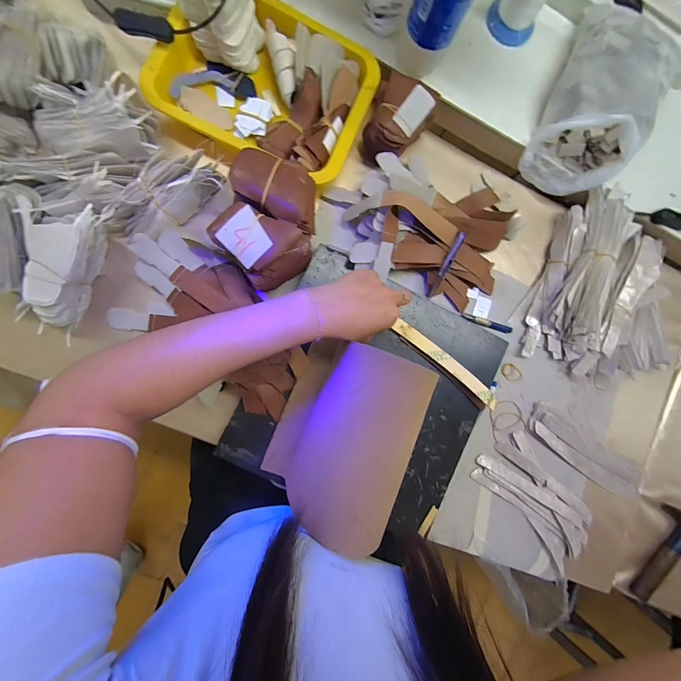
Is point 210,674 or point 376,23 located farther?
point 376,23

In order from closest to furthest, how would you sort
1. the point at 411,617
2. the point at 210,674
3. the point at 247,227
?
1. the point at 210,674
2. the point at 411,617
3. the point at 247,227

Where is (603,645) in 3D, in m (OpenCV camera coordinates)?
(0.955, 1.107, 1.108)

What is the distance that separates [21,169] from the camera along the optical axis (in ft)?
1.059

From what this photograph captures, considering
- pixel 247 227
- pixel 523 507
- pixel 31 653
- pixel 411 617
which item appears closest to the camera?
pixel 31 653

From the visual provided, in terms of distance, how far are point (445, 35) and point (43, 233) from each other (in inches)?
19.94

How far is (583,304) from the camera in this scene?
0.428m

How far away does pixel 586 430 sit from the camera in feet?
1.530

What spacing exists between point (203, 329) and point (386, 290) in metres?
0.187

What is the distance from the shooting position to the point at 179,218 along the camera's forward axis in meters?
0.375

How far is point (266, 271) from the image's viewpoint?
1.143 feet

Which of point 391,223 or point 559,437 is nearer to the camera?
point 391,223

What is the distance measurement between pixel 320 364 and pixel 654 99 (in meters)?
0.528

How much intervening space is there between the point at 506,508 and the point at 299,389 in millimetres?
354

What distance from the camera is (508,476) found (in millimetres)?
445

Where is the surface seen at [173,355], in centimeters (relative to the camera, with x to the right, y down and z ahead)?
(-13.4, 1.2, 24.6)

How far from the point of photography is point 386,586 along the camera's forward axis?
0.261m

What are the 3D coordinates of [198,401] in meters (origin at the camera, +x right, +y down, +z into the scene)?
(-0.181, 0.078, 0.390)

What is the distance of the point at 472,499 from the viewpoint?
1.459ft

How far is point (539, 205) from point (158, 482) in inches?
52.71

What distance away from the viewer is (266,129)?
0.407m

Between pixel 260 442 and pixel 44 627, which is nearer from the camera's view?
pixel 44 627

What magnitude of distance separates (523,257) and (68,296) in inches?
23.83
